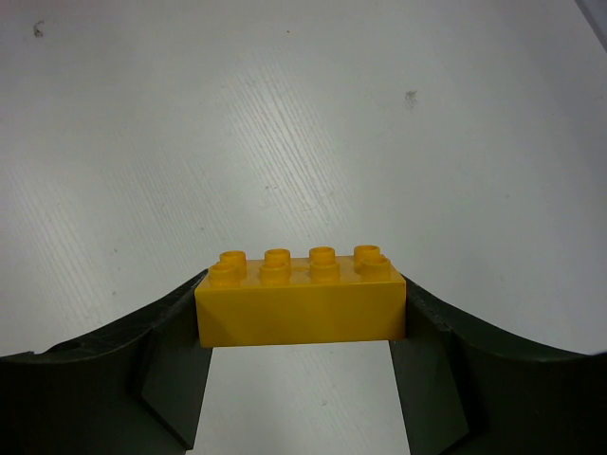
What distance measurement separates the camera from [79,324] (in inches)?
11.65

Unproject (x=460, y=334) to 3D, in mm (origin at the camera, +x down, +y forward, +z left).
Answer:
(24, 81, -35)

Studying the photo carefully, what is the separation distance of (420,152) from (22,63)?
0.374m

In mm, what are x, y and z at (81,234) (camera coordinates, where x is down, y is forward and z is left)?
(7, 308, 182)

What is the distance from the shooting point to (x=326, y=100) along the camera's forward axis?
1.195ft

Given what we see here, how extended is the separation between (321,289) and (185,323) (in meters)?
0.041

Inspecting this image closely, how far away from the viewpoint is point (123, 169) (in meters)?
0.323

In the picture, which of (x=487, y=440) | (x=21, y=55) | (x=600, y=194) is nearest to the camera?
(x=487, y=440)

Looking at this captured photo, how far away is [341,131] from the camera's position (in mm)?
361

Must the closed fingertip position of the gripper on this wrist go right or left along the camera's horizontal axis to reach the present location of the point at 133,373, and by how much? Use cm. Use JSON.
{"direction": "left", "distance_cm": 3.5}

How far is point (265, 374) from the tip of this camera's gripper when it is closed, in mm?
194

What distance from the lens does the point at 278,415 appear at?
0.306 m

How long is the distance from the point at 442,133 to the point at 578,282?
7.94 inches

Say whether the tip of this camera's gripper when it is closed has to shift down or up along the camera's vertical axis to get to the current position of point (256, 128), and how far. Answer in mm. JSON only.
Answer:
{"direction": "up", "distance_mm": 112}

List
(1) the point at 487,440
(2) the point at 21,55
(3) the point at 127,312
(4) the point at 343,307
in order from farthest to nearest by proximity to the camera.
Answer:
1. (2) the point at 21,55
2. (3) the point at 127,312
3. (4) the point at 343,307
4. (1) the point at 487,440

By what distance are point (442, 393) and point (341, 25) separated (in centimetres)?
38.7

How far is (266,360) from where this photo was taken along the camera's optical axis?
31.3cm

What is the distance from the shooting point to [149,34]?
349 millimetres

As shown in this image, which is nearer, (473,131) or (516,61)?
(473,131)

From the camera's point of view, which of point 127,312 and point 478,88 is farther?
point 478,88

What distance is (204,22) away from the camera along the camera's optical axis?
14.14 inches

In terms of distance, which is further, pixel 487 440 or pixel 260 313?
pixel 260 313

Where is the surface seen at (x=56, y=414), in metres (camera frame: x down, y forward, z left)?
(0.029, 0.057, 0.037)

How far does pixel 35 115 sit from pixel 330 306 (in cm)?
33.8

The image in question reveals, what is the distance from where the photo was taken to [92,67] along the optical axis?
33.5 cm

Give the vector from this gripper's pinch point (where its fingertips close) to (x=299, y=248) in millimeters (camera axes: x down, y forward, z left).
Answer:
(0, 185, 1)

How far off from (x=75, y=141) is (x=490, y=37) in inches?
17.20
